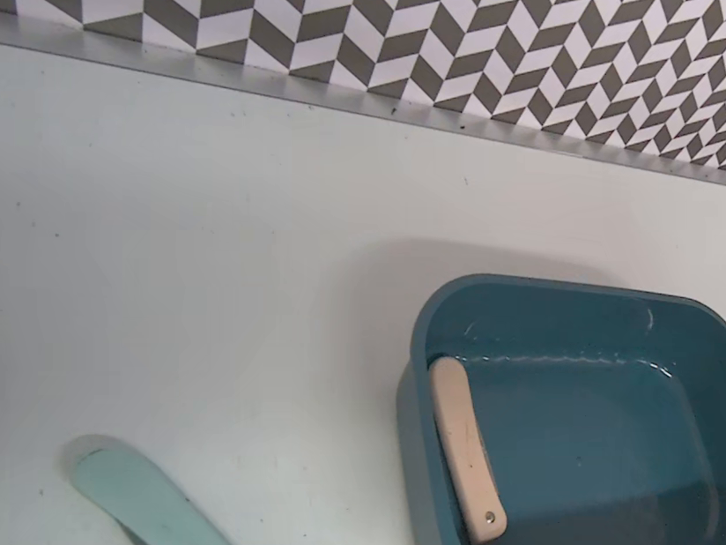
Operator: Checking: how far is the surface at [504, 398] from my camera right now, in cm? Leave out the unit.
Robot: 36.0
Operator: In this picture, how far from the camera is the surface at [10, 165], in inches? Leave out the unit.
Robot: 13.8
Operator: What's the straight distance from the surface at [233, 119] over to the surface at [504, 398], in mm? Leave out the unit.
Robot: 218
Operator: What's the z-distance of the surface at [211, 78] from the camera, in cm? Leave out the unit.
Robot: 42.6
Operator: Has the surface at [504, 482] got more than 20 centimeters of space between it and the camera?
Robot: Yes
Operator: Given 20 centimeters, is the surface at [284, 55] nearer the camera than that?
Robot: No
